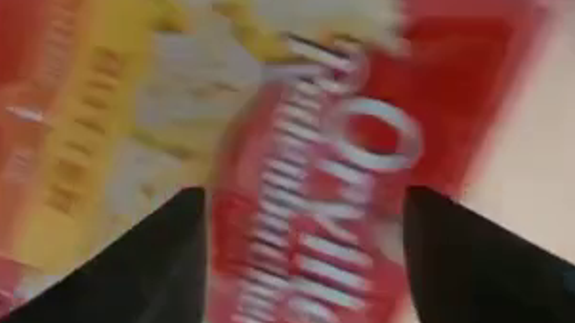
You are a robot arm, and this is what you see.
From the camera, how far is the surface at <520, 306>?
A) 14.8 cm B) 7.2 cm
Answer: B) 7.2 cm
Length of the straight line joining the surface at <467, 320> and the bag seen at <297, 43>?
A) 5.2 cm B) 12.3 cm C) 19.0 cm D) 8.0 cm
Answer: A) 5.2 cm
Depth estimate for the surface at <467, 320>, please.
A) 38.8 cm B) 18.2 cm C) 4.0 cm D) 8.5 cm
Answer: D) 8.5 cm
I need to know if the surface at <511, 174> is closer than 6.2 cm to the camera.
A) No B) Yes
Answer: A) No
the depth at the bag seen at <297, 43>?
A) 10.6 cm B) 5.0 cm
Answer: A) 10.6 cm
